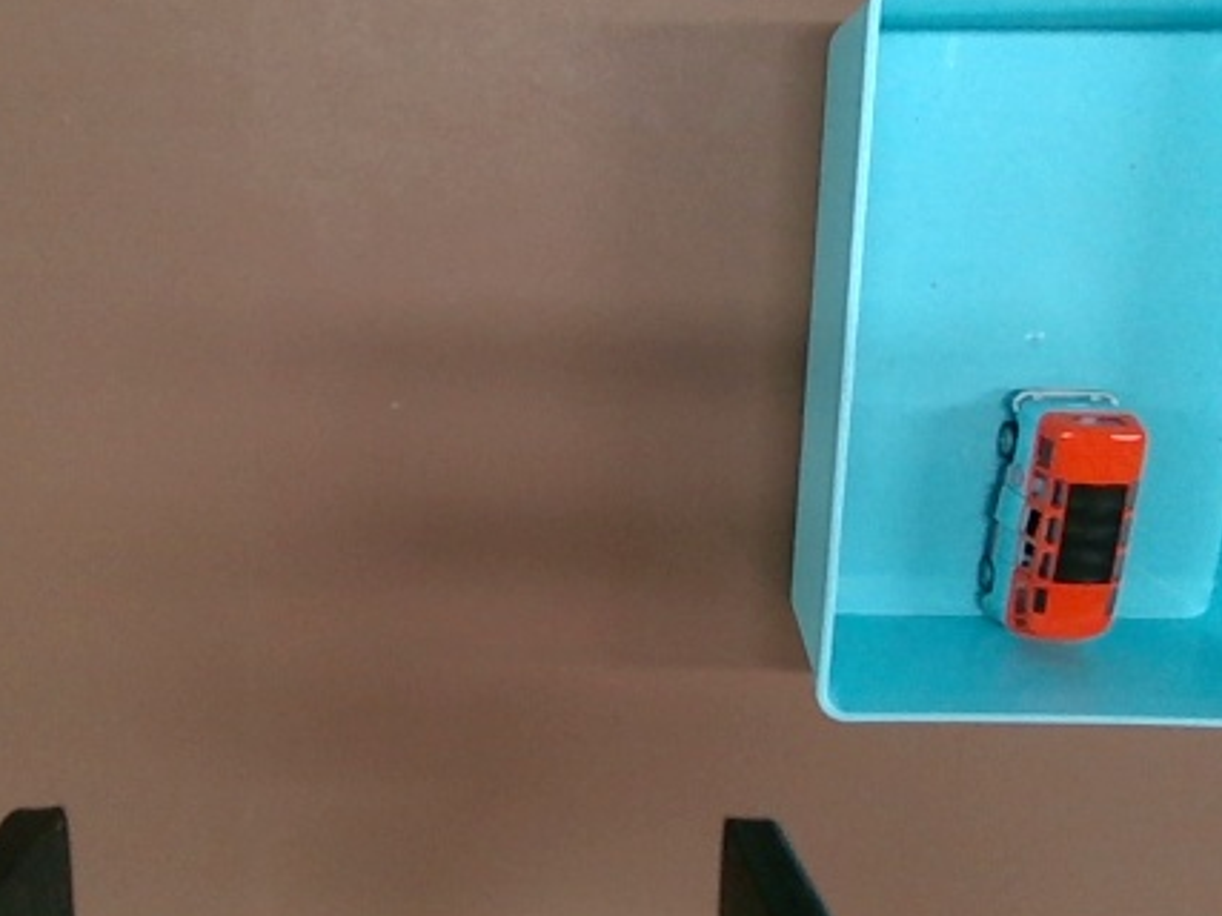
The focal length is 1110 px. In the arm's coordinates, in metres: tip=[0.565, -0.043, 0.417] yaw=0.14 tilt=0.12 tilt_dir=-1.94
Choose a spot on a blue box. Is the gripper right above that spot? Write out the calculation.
Blue box: pixel (834, 324)
Going straight down, the gripper lands at: (498, 377)
Error right in the picture ≈ 0.151 m
Error up in the picture ≈ 0.034 m
Picture right, in the arm's axes = (cos(yaw), sin(yaw)) = (cos(0.14), sin(0.14)) = (0.990, 0.140)
Picture up, in the arm's axes = (-sin(yaw), cos(yaw)) = (-0.140, 0.990)
Move = error right * picture right + error up * picture up = 0.151 * (0.990, 0.140) + 0.034 * (-0.140, 0.990) = (0.145, 0.055) m
Target = tip + move = (0.565, -0.043) + (0.145, 0.055) = (0.710, 0.012) m
Length of the move = sqrt(0.145^2 + 0.055^2) = 0.155 m
Lined up (within 0.02 m)? 0.155 >= 0.02, so no
